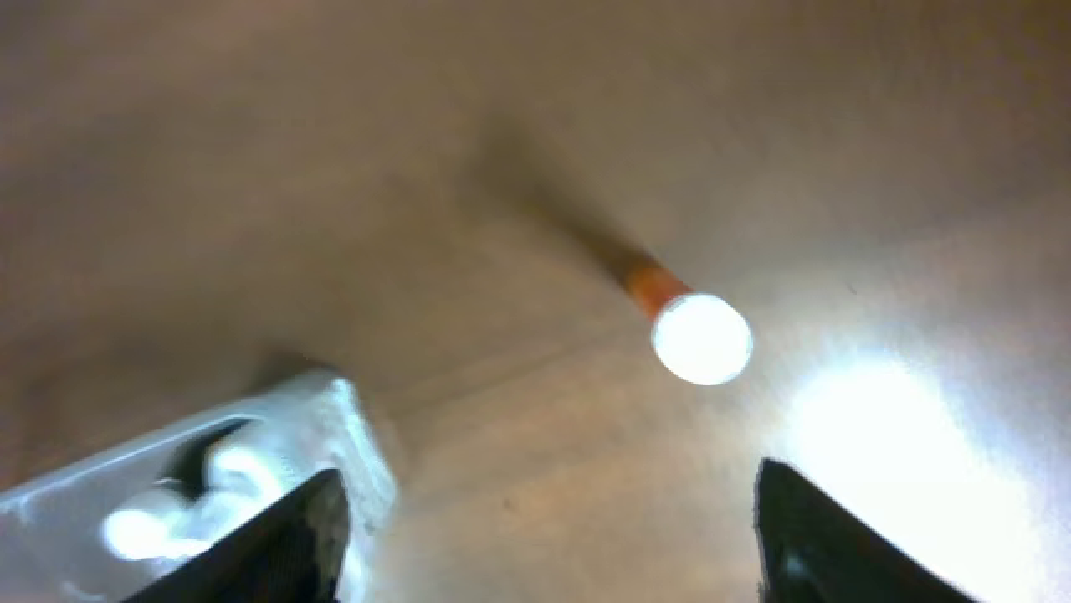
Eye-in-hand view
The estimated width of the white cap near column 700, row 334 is 0.039 meters.
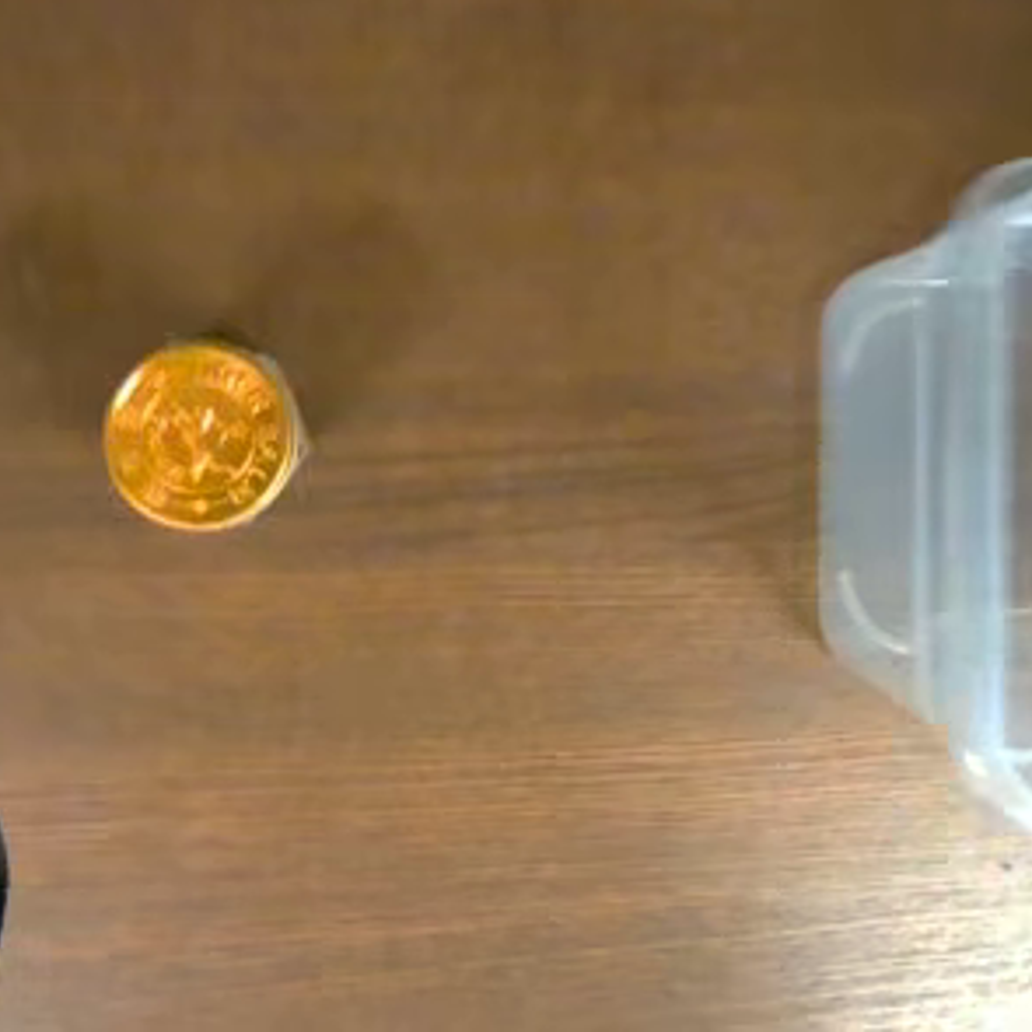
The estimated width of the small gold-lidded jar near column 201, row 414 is 0.041 meters.
